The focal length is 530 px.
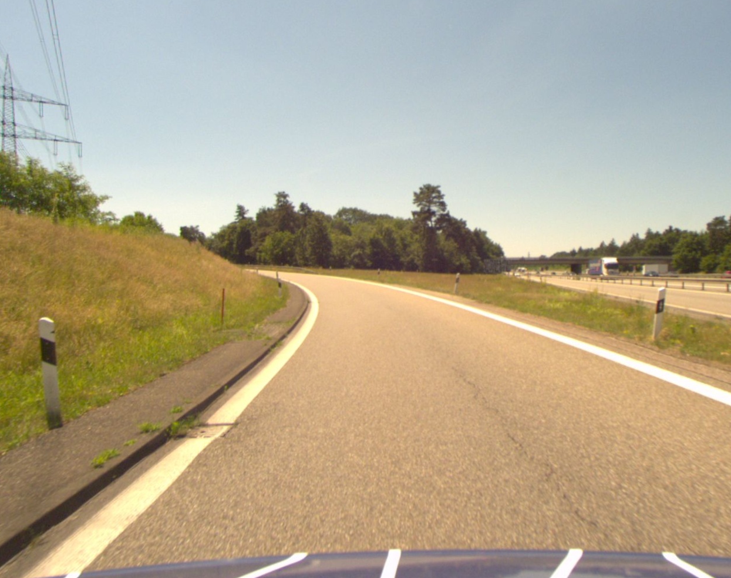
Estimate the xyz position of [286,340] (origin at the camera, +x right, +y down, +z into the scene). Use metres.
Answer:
(-1.87, 1.25, 13.27)

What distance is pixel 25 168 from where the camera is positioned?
90.3 ft

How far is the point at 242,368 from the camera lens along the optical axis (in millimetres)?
9279

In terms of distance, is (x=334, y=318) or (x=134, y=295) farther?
(x=334, y=318)

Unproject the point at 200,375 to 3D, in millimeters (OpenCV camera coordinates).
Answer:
(-2615, 1378, 8791)

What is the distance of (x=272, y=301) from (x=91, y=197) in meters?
12.9

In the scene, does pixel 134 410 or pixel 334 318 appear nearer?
pixel 134 410

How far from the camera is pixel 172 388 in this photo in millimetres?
7719

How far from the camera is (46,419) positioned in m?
5.68

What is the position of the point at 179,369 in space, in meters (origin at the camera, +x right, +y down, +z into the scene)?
(-3.00, 1.32, 8.97)

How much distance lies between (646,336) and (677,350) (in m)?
1.44

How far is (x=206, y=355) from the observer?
1042 cm

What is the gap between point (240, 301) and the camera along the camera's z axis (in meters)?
22.8

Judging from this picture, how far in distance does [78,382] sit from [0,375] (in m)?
0.96

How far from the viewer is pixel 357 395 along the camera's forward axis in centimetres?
724

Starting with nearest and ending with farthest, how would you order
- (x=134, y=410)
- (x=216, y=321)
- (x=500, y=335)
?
1. (x=134, y=410)
2. (x=500, y=335)
3. (x=216, y=321)

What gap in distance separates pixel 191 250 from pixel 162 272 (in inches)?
539

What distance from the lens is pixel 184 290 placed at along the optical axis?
1944cm

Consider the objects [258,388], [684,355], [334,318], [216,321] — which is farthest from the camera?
[334,318]

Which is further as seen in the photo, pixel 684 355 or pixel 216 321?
pixel 216 321

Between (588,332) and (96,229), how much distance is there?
20422 millimetres

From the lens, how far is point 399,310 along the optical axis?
1980 centimetres

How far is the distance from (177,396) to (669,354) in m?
7.81
